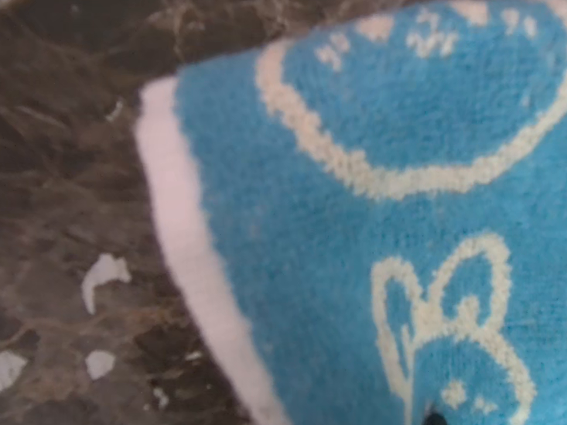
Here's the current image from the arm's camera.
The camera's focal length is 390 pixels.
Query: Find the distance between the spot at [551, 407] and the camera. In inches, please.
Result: roughly 3.3 inches
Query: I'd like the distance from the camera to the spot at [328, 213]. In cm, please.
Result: roughly 7.5 centimetres
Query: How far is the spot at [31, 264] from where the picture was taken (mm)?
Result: roughly 91 millimetres
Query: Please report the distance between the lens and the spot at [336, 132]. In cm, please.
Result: roughly 7.1 centimetres
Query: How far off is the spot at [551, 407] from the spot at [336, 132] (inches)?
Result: roughly 3.2 inches
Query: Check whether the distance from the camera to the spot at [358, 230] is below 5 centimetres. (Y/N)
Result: N
